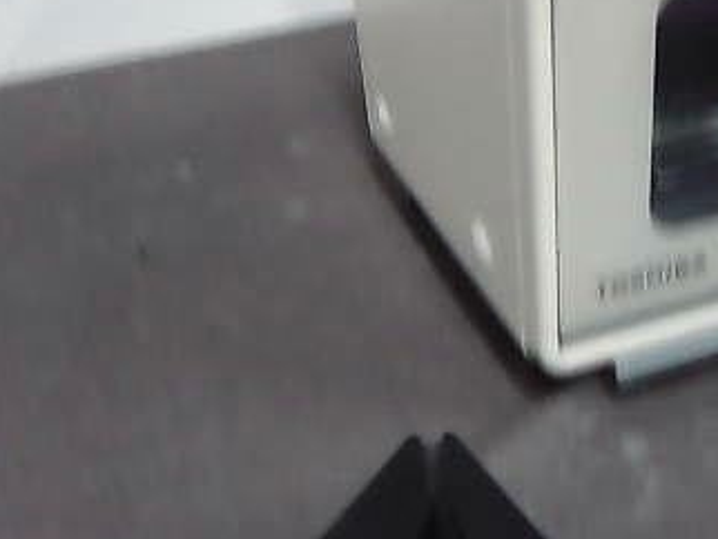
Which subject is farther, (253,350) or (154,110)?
(154,110)

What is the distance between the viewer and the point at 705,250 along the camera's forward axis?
1.120ft

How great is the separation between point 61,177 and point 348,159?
0.164 metres

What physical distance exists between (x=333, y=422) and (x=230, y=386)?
0.050 metres

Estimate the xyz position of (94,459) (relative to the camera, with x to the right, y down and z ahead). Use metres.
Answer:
(-0.095, 0.069, 0.381)

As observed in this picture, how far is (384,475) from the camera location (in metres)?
0.117

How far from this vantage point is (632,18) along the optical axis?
28.4cm

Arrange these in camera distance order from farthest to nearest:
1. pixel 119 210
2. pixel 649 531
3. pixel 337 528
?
1. pixel 119 210
2. pixel 649 531
3. pixel 337 528

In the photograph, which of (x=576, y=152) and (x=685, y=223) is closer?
(x=576, y=152)

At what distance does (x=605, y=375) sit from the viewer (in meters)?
0.378

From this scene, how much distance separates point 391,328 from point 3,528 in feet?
0.528

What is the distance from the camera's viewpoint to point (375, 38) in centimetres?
45.2

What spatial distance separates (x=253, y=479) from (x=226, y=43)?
17.74 inches

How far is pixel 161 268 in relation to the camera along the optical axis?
49.0 centimetres

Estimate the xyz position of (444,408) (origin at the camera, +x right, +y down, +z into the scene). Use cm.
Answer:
(3.2, 5.2, 37.6)

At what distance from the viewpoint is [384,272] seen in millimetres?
461

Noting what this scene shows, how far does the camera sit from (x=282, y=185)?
543mm

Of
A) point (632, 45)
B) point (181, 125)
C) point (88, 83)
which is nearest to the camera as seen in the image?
point (632, 45)

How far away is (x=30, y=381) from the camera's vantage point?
16.77 inches

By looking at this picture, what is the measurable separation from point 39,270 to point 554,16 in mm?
313

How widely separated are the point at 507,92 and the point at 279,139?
30.7 centimetres

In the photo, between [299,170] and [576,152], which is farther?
[299,170]

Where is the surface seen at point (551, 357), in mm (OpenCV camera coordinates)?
(66, 30, 347)
